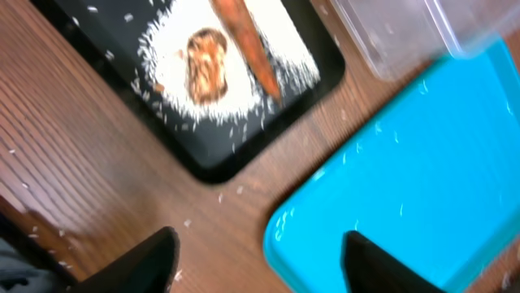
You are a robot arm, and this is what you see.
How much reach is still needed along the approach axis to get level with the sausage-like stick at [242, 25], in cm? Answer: 21.5 cm
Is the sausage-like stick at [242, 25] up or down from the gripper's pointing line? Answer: up
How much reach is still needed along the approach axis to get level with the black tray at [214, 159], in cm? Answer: 17.3 cm
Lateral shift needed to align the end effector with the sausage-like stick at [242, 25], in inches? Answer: 0.7 in left
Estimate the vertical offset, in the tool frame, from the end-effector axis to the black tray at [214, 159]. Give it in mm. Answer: 62 mm down
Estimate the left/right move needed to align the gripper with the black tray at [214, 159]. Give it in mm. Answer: 49 mm left
